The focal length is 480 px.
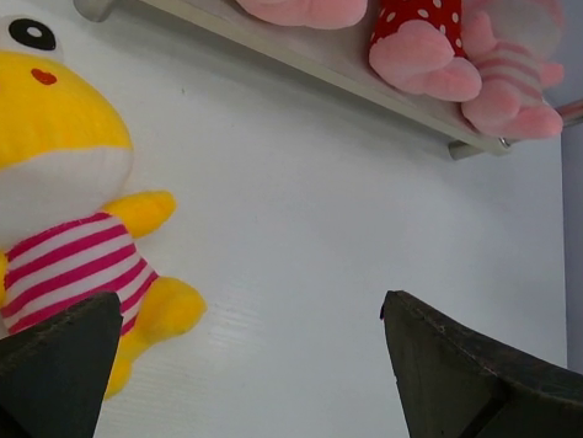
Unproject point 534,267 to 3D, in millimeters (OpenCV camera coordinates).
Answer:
(361, 73, 725)

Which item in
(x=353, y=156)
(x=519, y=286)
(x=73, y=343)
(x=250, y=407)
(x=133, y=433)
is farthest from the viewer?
(x=519, y=286)

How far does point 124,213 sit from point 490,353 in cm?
21.5

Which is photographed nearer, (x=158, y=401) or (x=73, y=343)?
(x=73, y=343)

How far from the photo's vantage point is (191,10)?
0.305m

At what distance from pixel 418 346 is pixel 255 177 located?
0.291 meters

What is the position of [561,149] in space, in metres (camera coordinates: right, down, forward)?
(0.507, -0.129, 0.929)

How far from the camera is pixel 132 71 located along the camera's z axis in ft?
1.110

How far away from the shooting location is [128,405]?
0.292m

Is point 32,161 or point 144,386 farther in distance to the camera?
point 144,386

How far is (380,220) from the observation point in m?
0.496

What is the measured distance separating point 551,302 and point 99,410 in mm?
772

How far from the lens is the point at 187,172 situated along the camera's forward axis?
354 mm

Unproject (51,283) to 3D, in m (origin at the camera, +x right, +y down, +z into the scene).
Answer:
(-0.113, 0.030, 0.219)

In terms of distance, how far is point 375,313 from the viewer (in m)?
0.466

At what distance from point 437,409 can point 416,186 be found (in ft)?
1.534

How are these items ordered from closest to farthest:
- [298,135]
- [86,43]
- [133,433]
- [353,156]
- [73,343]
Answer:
[73,343], [133,433], [86,43], [298,135], [353,156]

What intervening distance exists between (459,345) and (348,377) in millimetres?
348

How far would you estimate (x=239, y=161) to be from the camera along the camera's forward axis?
0.388 m

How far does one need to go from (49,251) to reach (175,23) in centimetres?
22.2

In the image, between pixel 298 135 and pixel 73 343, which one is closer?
pixel 73 343

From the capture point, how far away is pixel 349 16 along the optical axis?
0.318 m

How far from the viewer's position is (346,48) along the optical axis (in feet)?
1.301
